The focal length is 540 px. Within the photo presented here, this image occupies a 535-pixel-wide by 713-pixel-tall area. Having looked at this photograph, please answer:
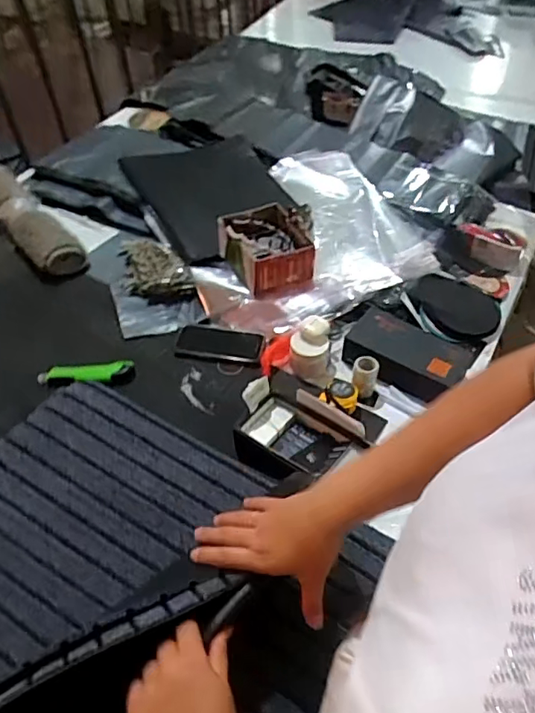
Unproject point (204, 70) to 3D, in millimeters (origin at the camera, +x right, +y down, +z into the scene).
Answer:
(-160, -760, 1643)

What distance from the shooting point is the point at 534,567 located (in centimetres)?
21.9

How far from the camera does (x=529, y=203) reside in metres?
1.374

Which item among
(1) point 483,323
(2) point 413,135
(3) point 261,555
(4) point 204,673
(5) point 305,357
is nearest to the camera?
(4) point 204,673

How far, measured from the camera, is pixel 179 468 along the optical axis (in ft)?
2.473

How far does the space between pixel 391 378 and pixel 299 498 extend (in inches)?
18.38

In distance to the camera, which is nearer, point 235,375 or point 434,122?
point 235,375

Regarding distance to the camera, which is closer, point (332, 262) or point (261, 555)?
point (261, 555)

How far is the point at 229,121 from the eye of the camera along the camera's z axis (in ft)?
4.742

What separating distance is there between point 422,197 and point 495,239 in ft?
0.612

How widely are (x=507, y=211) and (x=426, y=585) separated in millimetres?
1262

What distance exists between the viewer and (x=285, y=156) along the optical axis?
1.350 metres

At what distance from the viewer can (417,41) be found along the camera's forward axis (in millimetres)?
1997

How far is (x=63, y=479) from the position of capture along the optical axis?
0.746m

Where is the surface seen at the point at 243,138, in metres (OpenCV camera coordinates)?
(-0.048, -0.492, 1.364)

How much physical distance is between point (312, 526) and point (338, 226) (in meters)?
0.810

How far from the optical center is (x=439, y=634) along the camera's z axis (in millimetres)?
226

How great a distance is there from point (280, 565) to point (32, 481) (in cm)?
40.2

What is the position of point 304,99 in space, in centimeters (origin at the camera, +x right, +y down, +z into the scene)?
(10.7, -66.6, 156.0)

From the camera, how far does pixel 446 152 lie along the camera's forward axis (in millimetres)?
1397

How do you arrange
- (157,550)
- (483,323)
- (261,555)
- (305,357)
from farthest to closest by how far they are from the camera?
1. (483,323)
2. (305,357)
3. (157,550)
4. (261,555)

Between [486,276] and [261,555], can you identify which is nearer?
[261,555]

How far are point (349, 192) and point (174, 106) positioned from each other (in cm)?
58.8
